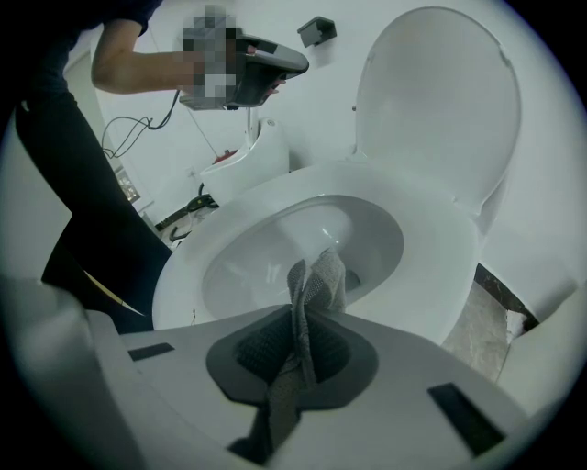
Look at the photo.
The depth of the grey woven cloth seen at (315,285) is 10.7cm.
Weighing the point at (231,221) against the point at (175,173) for camera distance, the nearer is the point at (231,221).
From the camera's viewpoint, the closer of the point at (253,145) and the point at (210,121) is the point at (253,145).
From the viewpoint of this photo, the point at (352,169) is 29.0cm away.
The point at (232,123) sits 121.3cm from the camera.
